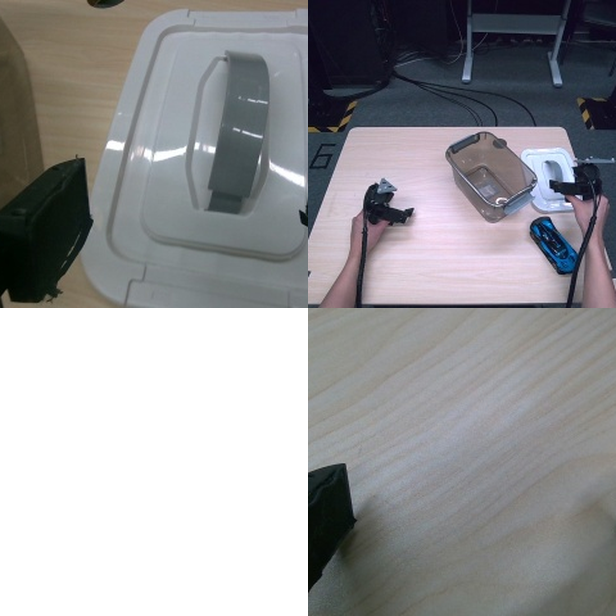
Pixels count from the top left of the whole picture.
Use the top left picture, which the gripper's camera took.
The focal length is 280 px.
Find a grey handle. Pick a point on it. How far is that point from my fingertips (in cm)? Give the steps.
Where the fingertips would meet: at (194, 170), depth ≈ 11.2 cm
Grey handle: at (241, 144), depth ≈ 15.6 cm
Ahead = object depth - fingertip depth = 15.6 - 11.2 = 4.4 cm
Right of the fingertips ≈ 3.0 cm
Down from the fingertips ≈ -1.2 cm
Distance = sqrt(ahead^2 + right^2 + down^2) = sqrt(4.4^2 + 3.0^2 + (-1.2)^2) = 5.5 cm
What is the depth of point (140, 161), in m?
0.202
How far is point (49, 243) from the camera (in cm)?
7.0
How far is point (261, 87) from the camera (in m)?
0.165
